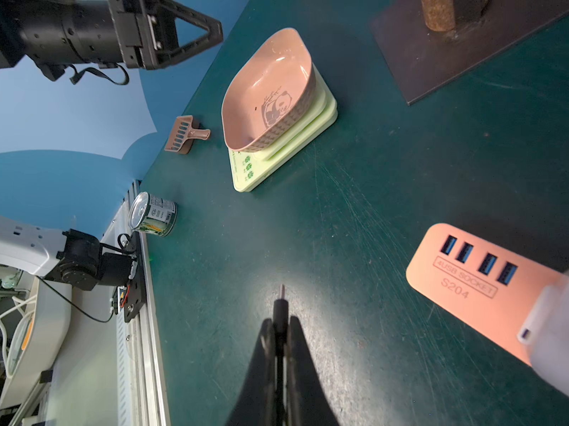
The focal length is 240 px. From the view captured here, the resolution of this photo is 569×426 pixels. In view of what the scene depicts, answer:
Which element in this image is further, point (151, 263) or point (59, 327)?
point (59, 327)

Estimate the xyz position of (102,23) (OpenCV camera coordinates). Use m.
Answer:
(-0.178, -0.172, 0.217)

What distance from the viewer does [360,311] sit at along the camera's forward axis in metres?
0.224

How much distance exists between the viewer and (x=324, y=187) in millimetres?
284

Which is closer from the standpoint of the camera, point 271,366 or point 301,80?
point 271,366

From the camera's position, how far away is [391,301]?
0.211 m

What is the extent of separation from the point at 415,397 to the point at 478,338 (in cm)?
6.0

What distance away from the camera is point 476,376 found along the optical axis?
17.0 centimetres

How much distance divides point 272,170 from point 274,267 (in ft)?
0.406

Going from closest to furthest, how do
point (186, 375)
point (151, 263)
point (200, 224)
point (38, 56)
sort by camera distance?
point (38, 56) → point (186, 375) → point (200, 224) → point (151, 263)

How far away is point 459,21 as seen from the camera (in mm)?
225

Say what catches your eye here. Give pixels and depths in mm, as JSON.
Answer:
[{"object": "thin black plug", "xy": [279, 307], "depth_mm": 102}, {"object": "matte peach power strip", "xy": [469, 280], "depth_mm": 160}]

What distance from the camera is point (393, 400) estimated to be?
19.3 cm

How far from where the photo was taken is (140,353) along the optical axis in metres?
0.435

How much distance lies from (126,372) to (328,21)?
0.667 meters

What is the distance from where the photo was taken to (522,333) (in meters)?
0.141

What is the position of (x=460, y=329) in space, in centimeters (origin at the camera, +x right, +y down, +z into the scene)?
(12.5, 7.8, 18.0)

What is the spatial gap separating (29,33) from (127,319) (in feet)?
1.495
